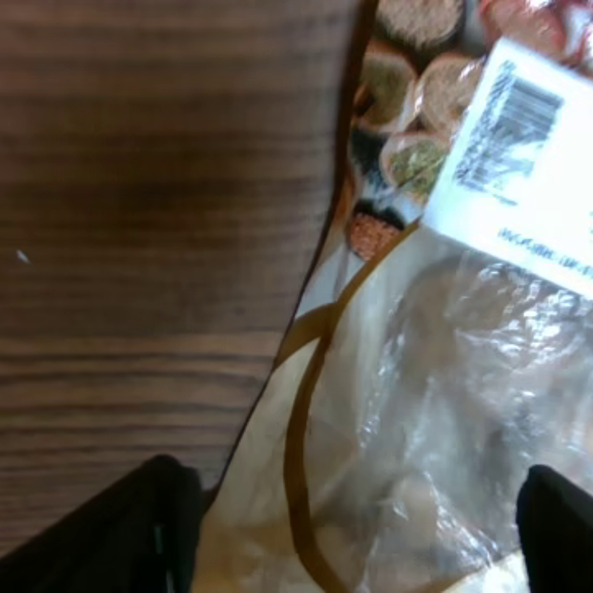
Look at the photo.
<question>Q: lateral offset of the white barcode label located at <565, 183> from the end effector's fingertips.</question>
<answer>right by 0.045 meters</answer>
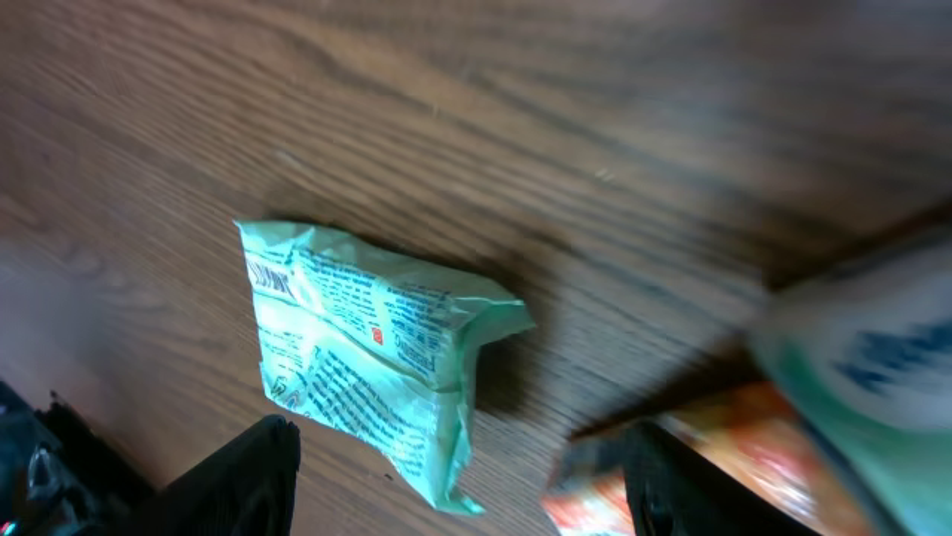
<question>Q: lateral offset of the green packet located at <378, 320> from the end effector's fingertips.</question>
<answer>left by 0.028 meters</answer>
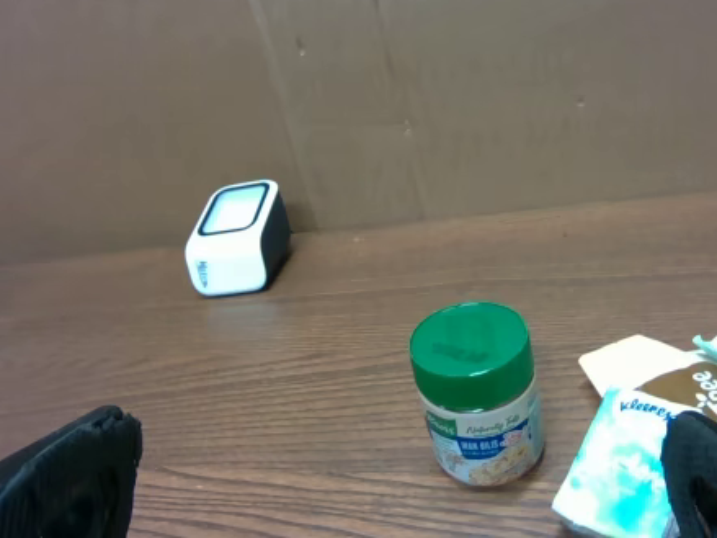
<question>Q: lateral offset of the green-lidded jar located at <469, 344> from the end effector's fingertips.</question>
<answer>right by 0.029 meters</answer>
